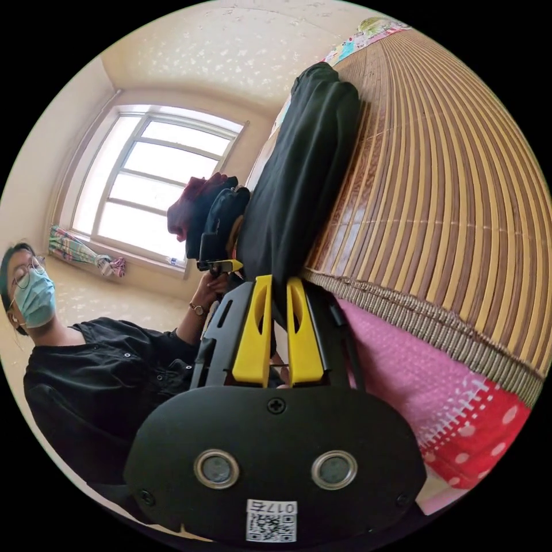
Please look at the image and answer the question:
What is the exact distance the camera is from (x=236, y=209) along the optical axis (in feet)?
2.247

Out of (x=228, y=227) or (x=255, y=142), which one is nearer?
(x=228, y=227)

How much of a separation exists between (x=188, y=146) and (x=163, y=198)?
2.829ft

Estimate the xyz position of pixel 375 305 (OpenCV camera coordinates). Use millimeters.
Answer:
(60, 14, 83)

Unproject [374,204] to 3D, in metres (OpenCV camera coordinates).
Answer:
(0.077, -0.059, 0.101)

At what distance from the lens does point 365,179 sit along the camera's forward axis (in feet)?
0.369

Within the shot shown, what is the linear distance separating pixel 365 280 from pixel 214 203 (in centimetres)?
74.8

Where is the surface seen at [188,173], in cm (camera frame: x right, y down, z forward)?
(-122.9, -155.2, 180.7)

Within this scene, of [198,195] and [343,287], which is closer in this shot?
[343,287]

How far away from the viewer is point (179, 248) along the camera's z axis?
6.645 feet

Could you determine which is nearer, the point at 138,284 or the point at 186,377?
the point at 186,377

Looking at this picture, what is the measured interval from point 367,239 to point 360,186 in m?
0.059

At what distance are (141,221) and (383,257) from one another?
2731 mm

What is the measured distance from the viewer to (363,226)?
0.107 m

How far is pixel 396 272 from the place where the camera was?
0.077 m

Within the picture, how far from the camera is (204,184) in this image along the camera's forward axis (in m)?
0.644

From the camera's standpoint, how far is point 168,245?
6.465ft

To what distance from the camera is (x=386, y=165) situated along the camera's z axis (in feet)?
0.304

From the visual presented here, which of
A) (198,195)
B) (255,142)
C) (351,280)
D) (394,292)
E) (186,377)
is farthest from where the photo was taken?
(255,142)

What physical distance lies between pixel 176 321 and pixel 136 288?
35.25 inches

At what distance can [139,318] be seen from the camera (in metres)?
1.308

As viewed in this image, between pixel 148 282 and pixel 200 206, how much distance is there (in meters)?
1.850

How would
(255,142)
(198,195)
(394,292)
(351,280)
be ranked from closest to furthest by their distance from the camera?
(394,292)
(351,280)
(198,195)
(255,142)
